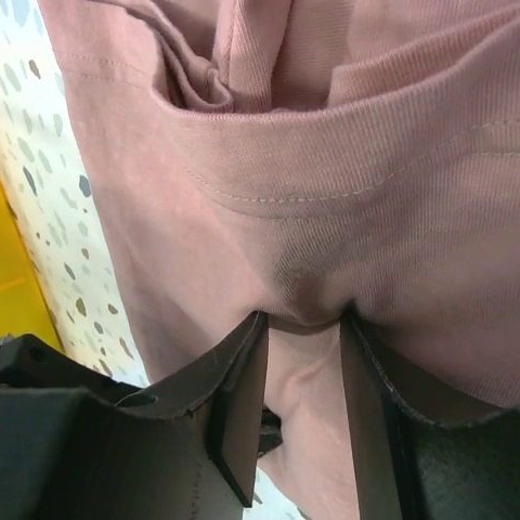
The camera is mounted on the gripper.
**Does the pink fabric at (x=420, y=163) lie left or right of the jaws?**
right

